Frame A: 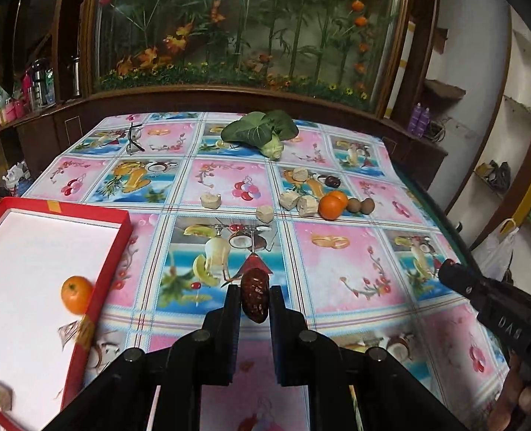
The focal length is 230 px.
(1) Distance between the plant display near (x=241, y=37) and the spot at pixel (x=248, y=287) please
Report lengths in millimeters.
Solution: Around 1272mm.
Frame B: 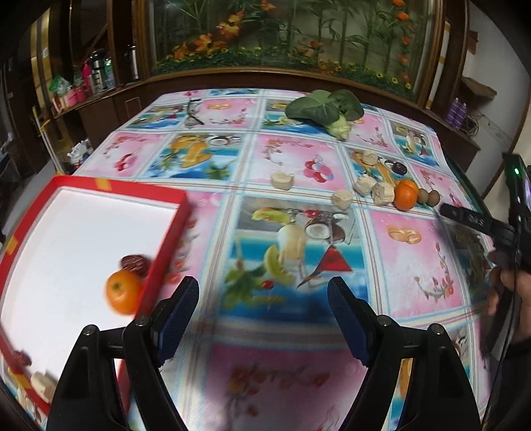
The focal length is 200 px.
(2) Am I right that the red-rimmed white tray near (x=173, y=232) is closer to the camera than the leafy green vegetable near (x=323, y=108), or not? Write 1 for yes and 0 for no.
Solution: 1
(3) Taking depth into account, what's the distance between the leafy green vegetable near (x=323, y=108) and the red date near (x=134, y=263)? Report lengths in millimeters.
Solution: Around 340mm.
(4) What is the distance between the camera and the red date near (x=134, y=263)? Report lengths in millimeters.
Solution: Around 137mm.
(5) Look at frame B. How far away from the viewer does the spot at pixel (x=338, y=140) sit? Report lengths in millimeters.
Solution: Around 309mm.
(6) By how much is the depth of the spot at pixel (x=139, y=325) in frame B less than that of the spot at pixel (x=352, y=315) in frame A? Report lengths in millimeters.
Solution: 127mm.
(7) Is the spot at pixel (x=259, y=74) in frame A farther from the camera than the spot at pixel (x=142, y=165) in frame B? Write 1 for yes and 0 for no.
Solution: 1
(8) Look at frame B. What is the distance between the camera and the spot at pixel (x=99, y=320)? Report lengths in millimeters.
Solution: Around 111mm.
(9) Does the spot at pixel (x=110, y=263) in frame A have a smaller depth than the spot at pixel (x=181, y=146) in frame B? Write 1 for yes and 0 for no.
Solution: 1
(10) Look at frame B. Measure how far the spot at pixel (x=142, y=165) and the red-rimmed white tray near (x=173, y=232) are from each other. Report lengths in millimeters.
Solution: Around 159mm.
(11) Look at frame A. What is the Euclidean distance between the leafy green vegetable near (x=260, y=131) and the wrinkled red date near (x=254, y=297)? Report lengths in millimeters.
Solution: Around 334mm.
